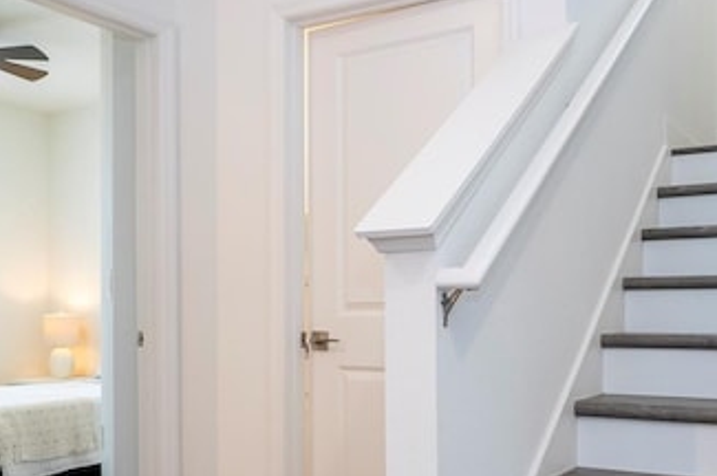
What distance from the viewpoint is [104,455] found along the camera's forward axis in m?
3.71

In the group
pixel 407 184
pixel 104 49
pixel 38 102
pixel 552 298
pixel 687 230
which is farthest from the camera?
pixel 38 102

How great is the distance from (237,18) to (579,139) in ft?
4.74

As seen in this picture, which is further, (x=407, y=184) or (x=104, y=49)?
(x=104, y=49)

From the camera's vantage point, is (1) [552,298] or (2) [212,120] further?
(2) [212,120]

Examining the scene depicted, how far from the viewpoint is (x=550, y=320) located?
2139 millimetres

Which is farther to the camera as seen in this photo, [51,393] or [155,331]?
[51,393]

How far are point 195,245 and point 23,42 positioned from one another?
3149 mm

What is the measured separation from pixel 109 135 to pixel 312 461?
1619 millimetres

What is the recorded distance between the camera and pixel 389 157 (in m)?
2.91

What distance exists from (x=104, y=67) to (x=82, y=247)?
13.2ft

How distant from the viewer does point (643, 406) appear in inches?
82.9

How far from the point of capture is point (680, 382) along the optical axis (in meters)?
2.30

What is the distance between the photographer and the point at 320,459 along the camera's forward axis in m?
2.95

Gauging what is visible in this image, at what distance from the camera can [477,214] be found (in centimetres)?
185

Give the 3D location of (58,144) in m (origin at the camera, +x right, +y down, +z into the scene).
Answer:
(-2.58, -0.79, 7.59)

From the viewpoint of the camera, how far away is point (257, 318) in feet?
9.89

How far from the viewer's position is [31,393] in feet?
18.4

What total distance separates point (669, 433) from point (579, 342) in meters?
0.36

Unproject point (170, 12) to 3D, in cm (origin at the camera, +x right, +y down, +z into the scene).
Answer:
(-69, -84, 329)

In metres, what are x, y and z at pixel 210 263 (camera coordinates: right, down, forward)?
(-0.54, 0.10, 3.15)

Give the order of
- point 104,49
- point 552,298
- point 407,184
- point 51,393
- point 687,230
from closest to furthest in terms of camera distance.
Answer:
1. point 407,184
2. point 552,298
3. point 687,230
4. point 104,49
5. point 51,393

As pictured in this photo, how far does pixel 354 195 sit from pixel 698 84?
2052 millimetres
